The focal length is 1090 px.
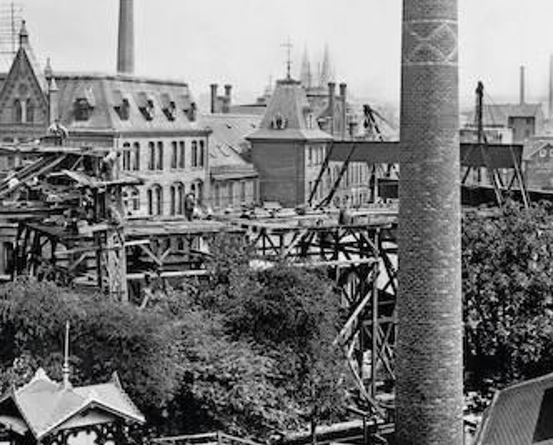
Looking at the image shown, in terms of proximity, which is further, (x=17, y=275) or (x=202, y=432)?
(x=17, y=275)

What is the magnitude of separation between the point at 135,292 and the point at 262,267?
14.6 feet

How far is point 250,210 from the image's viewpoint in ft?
135

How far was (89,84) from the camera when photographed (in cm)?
5144

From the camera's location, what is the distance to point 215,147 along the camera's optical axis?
223 ft

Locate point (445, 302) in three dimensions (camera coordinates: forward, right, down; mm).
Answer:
(20856, 3189, 1512)

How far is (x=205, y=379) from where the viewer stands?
23479 mm

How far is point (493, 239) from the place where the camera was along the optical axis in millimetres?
30287

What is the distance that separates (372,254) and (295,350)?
7.28 metres

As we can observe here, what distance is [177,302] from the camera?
2584 cm

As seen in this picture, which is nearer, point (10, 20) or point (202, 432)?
point (202, 432)

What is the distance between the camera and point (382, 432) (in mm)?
27724

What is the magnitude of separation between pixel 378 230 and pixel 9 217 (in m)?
11.0

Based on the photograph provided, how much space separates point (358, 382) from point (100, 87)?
28.1m

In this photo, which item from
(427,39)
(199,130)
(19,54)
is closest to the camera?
(427,39)

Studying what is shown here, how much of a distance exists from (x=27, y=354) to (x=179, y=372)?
3.52 m

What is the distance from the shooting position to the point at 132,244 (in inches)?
1074

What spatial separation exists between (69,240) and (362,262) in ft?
28.3

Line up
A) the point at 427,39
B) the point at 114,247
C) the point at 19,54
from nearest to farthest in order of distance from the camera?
the point at 427,39 → the point at 114,247 → the point at 19,54

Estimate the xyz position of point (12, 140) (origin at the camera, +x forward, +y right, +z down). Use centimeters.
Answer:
(4982, -1222, -378)

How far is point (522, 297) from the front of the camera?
97.1 feet

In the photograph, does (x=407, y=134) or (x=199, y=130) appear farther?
(x=199, y=130)

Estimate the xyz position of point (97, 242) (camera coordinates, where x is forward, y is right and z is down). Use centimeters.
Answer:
(2674, -443, 49)
